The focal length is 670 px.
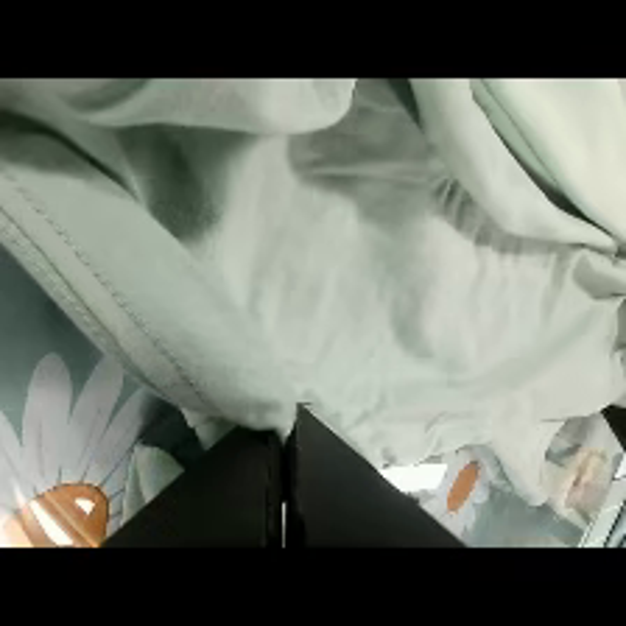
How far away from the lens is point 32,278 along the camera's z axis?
17.1 cm

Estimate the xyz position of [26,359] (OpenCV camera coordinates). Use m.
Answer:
(-0.070, 0.009, 0.178)

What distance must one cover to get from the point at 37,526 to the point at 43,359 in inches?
2.09

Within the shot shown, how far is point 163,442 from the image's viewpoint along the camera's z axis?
22.5 cm

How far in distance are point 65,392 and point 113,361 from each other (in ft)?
0.053

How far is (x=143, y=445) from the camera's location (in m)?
0.218

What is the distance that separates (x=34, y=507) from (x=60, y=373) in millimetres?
41

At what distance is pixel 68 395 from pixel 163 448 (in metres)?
0.045

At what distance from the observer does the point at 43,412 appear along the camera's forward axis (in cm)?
18.7

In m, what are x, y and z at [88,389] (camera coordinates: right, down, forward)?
(-0.060, 0.019, 0.196)

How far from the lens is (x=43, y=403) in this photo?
7.34 inches

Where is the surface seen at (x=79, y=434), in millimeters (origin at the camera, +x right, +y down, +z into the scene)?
(-63, 33, 199)

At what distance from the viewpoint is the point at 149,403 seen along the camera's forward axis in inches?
8.48

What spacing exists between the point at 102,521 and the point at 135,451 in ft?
0.083

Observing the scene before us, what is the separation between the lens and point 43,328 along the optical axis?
179mm

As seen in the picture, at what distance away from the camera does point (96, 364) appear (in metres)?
0.196

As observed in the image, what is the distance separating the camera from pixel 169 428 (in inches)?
8.85
